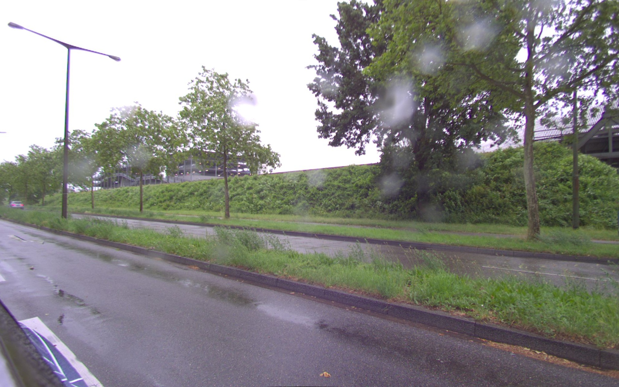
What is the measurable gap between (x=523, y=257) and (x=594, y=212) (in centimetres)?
1337

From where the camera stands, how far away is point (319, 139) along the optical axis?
2528 cm

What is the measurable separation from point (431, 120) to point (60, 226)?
68.3 ft

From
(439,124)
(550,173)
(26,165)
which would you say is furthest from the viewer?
(26,165)

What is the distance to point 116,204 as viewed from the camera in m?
70.7

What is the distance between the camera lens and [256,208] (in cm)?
3833

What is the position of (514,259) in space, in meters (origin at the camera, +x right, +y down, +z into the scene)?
(6.37, 1.98, 9.76)

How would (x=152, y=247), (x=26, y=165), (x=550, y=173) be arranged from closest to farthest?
(x=152, y=247), (x=550, y=173), (x=26, y=165)

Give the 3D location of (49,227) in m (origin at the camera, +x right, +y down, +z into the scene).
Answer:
(-12.69, 1.71, 15.98)

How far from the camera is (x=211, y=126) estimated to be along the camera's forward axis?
21986mm

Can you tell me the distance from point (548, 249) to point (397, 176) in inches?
580

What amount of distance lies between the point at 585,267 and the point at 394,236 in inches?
260

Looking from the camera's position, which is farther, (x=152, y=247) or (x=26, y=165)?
(x=26, y=165)

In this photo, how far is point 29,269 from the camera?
23.0ft

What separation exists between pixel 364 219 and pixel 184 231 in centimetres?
1843

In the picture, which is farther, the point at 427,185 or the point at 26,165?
the point at 26,165

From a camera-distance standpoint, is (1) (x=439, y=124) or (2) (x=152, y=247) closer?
(2) (x=152, y=247)

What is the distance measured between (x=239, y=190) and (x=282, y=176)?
6.44m

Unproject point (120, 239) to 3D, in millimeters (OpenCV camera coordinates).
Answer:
(-5904, 1473, 10285)

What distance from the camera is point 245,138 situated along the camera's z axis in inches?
992

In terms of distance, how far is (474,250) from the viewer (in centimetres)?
1062

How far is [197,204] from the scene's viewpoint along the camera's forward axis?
155 ft

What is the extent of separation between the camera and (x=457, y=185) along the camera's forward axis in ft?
73.5
